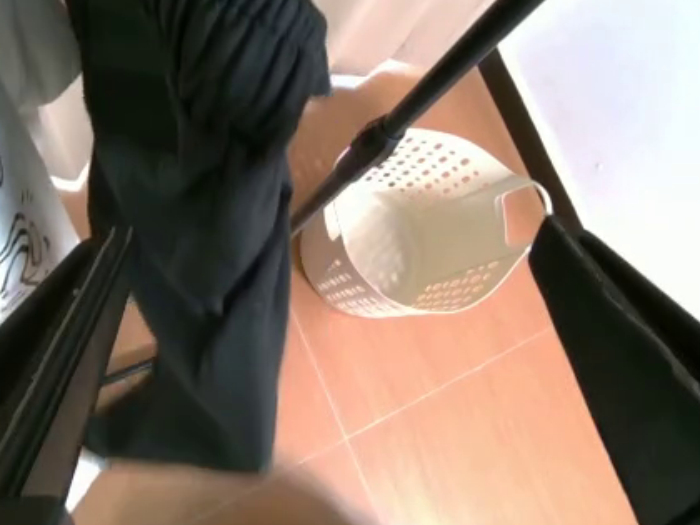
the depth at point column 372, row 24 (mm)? 1127 mm
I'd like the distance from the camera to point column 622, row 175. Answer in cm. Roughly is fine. 140 cm
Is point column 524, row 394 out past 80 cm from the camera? Yes
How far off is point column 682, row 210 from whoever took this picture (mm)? 1301 mm
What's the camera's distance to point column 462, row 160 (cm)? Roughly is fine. 121 cm
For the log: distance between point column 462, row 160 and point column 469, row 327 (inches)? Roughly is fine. 18 in
